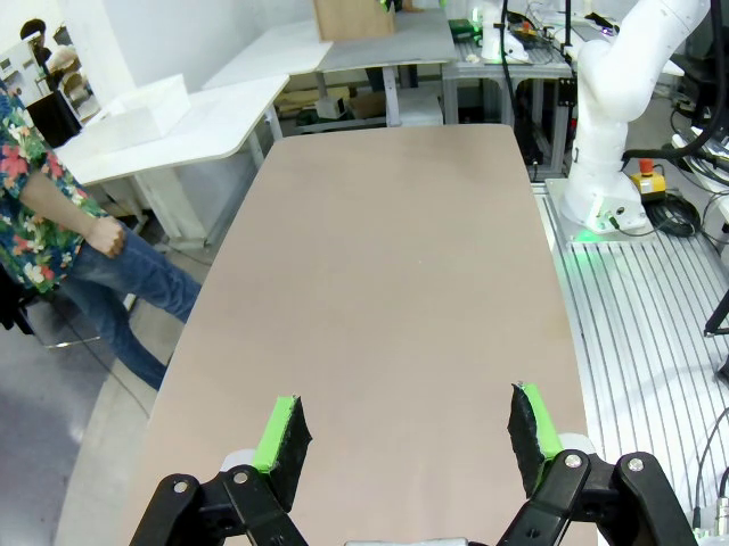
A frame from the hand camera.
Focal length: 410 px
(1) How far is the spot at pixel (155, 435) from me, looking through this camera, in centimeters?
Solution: approximately 51.1 centimetres
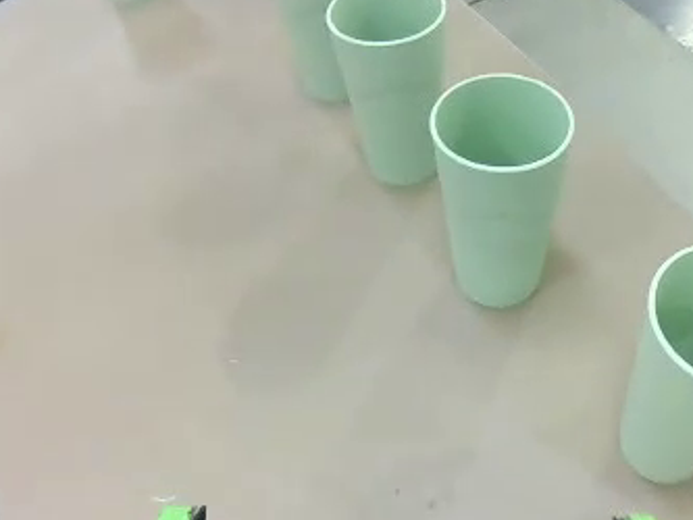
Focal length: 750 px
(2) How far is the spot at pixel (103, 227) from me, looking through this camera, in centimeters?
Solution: approximately 65.8 centimetres
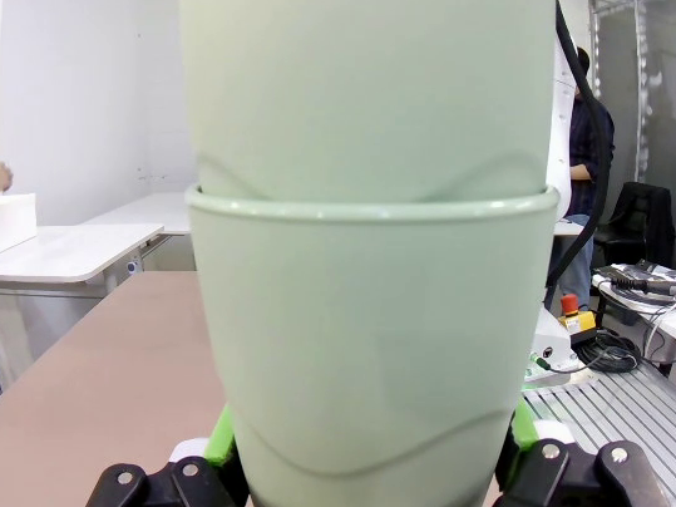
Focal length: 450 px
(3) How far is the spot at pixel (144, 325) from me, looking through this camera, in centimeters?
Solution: approximately 67.8 centimetres
